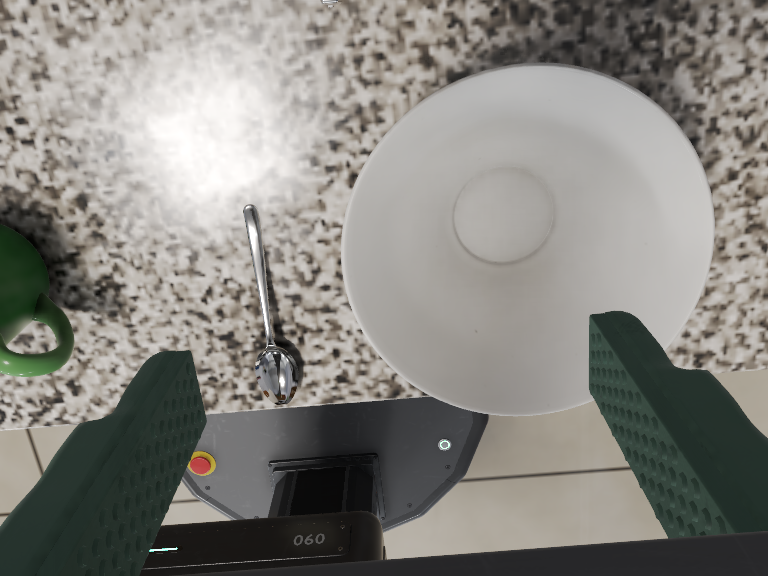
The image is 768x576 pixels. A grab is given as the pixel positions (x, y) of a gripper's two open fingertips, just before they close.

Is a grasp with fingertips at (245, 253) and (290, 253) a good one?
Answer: No

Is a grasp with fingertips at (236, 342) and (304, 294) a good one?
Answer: Yes

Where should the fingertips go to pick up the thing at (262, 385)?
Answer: [[250, 322], [293, 323]]

